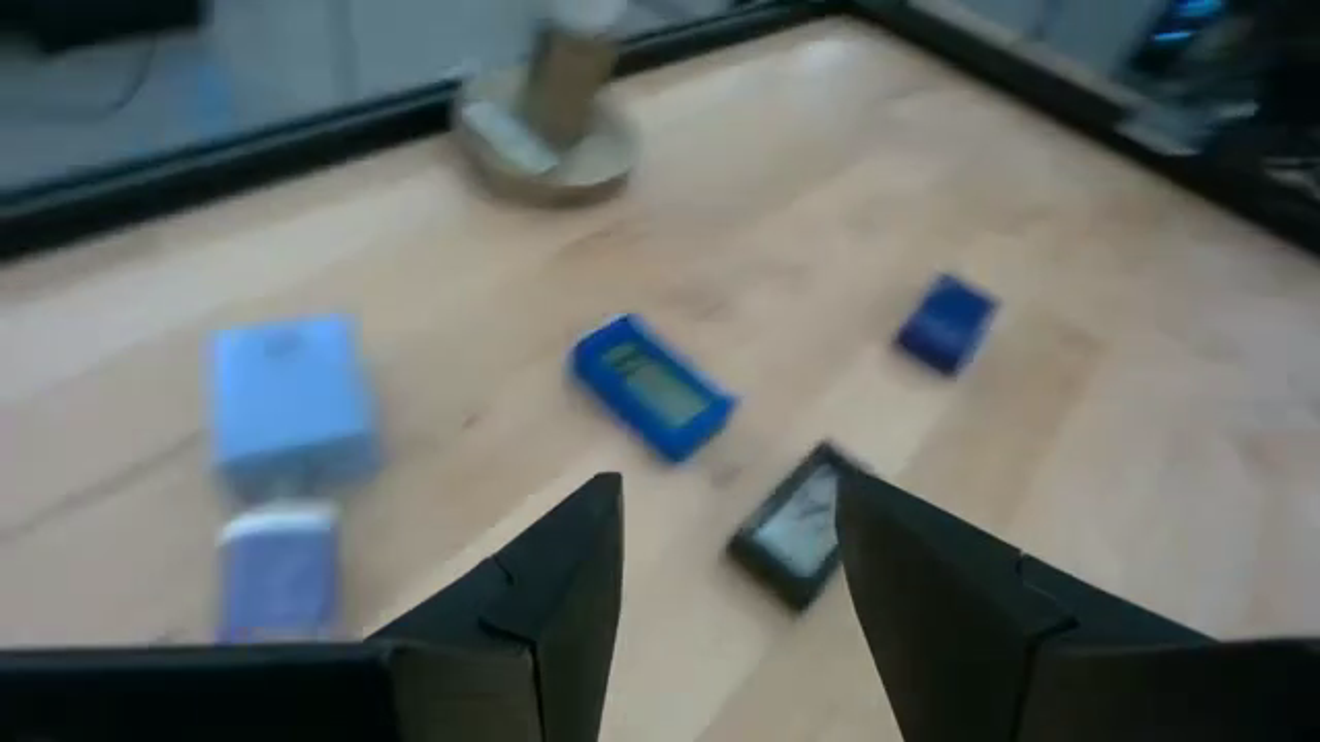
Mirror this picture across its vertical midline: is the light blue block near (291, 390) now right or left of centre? right
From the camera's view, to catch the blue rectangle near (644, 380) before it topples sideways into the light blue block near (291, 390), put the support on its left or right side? left
